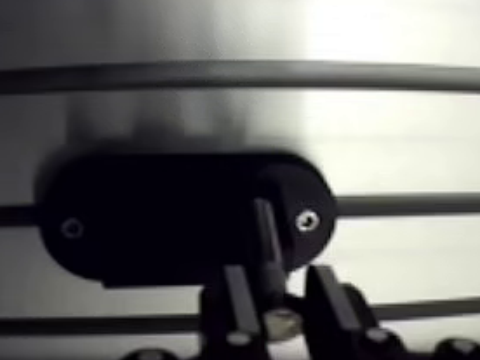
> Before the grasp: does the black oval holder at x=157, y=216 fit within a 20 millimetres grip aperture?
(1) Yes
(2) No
2
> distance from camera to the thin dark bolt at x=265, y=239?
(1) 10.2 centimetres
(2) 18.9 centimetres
2
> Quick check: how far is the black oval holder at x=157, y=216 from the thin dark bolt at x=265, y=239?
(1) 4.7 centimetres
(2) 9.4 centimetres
1
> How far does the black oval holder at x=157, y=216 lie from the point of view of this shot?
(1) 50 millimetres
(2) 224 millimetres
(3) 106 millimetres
2
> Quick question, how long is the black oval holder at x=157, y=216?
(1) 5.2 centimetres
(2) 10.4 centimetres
2
